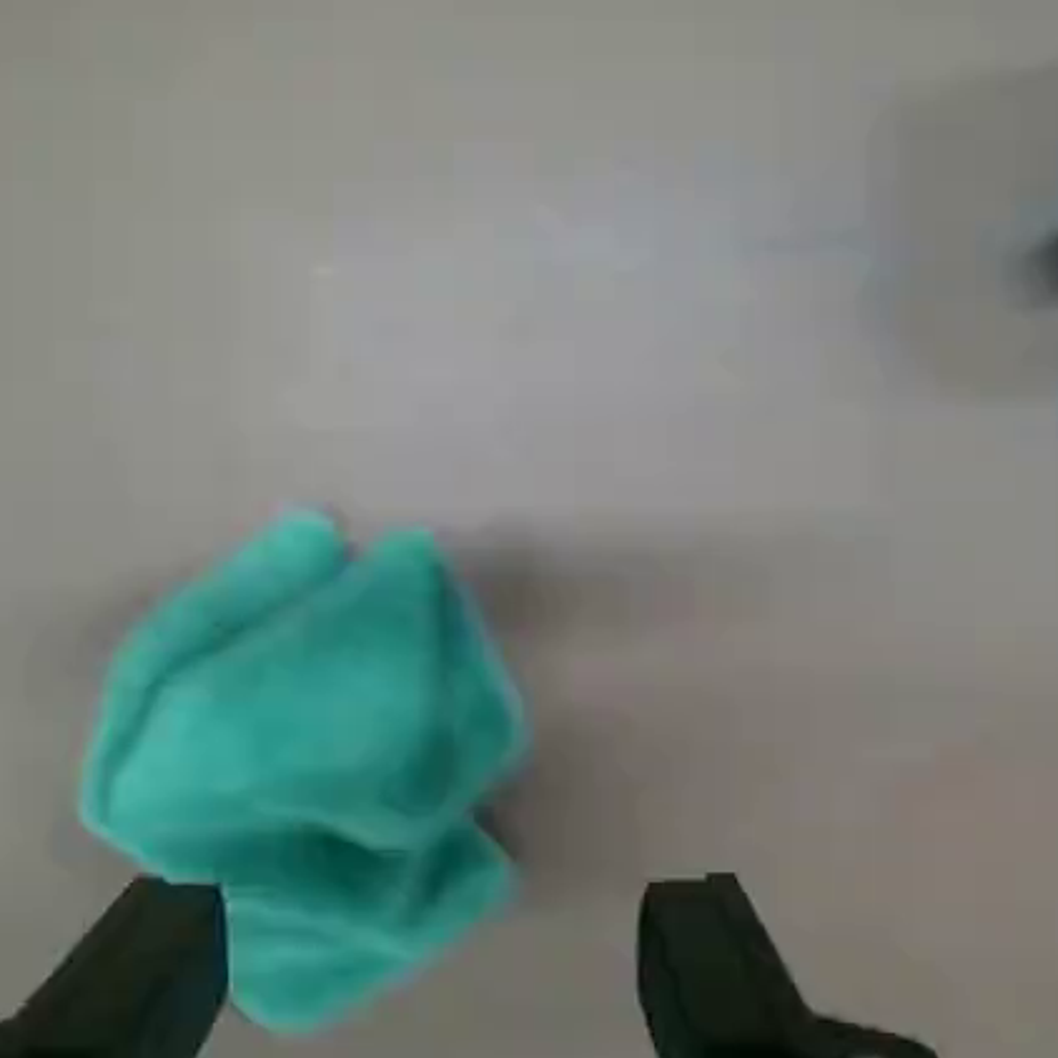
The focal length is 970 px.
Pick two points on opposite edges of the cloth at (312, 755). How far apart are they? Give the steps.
Actual span: about 13.4 cm
Edges: (190, 585), (448, 946)
Apparent span = sqrt((448 - 190)^2 + (946 - 585)^2) = 444 px
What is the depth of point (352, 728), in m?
0.269
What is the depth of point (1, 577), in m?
0.302
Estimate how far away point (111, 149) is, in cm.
28.5
